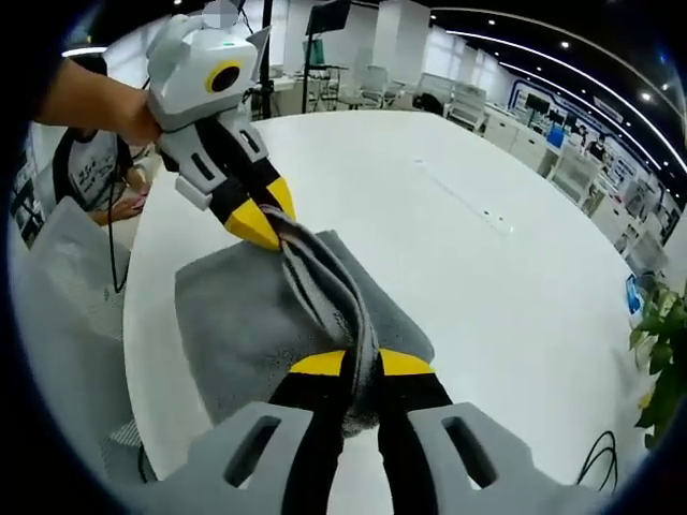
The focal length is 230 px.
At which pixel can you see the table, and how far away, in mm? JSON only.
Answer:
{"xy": [451, 215], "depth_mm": 352}

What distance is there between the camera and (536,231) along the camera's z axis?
36.3cm

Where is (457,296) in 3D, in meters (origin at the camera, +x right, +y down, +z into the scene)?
(0.120, 0.053, 0.243)

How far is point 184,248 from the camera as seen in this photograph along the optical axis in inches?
9.84

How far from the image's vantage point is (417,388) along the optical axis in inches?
2.80

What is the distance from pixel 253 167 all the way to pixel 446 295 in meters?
0.236

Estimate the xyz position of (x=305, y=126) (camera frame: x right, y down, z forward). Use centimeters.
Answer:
(-15.0, -37.8, 60.2)

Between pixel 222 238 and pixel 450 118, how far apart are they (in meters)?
2.870

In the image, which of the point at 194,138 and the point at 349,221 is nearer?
the point at 194,138

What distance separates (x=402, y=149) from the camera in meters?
0.524

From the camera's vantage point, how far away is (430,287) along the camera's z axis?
0.250 metres

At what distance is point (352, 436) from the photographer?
135 mm

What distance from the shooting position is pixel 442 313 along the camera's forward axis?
0.742 ft

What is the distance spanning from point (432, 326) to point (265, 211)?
19.1 centimetres

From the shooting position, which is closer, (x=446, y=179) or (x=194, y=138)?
(x=194, y=138)

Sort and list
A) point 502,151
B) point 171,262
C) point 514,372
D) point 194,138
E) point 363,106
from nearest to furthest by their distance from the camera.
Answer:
point 194,138 → point 514,372 → point 171,262 → point 502,151 → point 363,106

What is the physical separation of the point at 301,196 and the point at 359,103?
109.19 inches

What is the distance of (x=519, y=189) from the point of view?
1.599 ft
